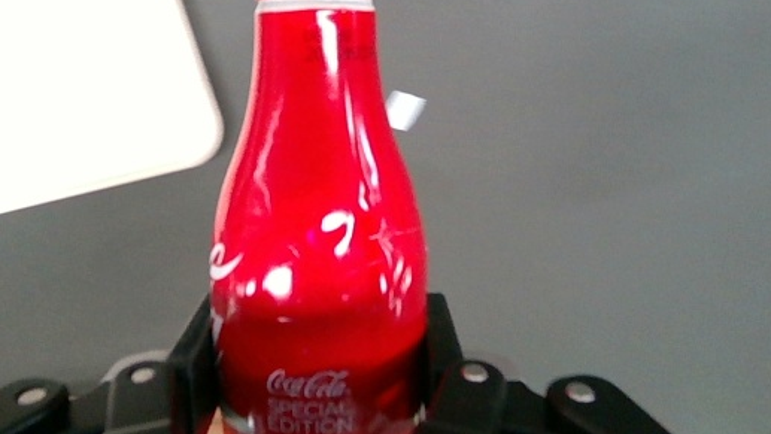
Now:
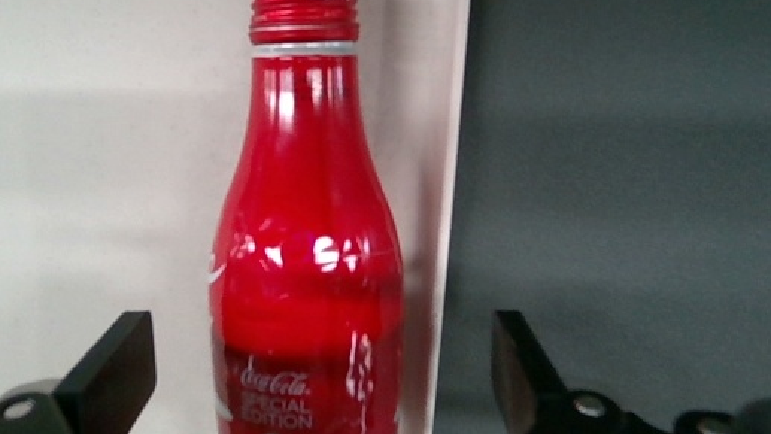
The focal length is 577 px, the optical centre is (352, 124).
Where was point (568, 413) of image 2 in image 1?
on the gripper
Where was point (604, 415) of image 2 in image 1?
on the gripper
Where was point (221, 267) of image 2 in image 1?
moved
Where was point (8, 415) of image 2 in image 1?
on the gripper
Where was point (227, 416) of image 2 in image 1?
moved
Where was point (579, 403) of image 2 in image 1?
on the gripper
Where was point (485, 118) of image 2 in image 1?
out of view
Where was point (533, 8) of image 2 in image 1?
out of view
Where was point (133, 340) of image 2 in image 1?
on the gripper
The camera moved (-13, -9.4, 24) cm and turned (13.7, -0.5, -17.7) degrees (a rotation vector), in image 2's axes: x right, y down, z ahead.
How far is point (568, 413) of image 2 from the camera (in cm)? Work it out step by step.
Match in image 1: it moves with the camera, so can't triangulate
Estimated depth: about 9.4 cm
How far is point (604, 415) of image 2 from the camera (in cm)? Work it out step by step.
Match in image 1: it moves with the camera, so can't triangulate
Estimated depth: about 9.2 cm
